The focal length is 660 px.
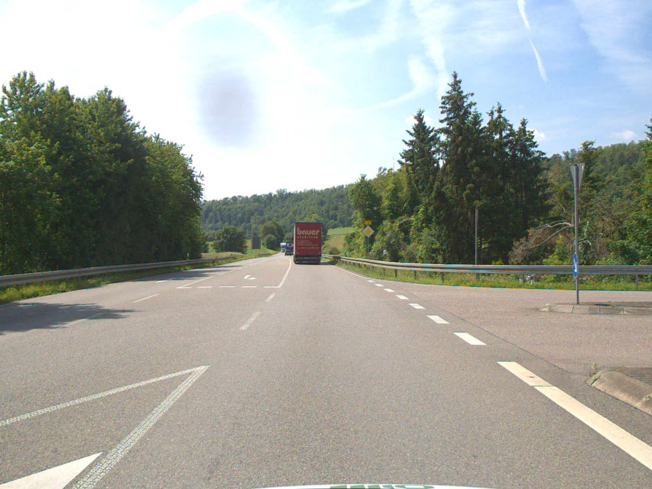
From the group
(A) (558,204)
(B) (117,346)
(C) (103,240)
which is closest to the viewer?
(B) (117,346)

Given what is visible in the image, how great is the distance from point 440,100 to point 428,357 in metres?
36.6

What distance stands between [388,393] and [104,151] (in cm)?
3069

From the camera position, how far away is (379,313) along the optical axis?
14592 millimetres

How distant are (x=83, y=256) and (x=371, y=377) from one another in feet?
100

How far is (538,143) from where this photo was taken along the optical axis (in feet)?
162

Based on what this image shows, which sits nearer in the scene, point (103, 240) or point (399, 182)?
point (103, 240)

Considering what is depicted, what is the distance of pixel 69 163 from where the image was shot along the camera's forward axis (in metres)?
33.6

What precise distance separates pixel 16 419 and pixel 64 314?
10057 millimetres

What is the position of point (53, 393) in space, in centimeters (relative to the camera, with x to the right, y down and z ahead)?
(-273, 143, 671)

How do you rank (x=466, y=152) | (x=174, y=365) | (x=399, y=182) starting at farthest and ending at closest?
(x=399, y=182), (x=466, y=152), (x=174, y=365)

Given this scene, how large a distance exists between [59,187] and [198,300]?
18562 mm

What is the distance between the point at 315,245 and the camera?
62635 millimetres

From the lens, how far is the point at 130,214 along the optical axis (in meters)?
43.1

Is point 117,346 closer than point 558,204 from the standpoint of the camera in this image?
Yes

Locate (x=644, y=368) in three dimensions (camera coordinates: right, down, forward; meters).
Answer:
(3.53, 1.32, 7.20)

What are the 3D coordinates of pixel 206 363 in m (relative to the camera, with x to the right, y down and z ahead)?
(-1.50, 1.44, 8.38)

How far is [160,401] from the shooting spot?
6410 mm

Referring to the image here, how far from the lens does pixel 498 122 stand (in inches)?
1923

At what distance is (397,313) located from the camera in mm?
14564

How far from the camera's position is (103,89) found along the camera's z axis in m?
37.6

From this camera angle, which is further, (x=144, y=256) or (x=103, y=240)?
(x=144, y=256)

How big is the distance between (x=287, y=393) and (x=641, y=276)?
68.6 feet
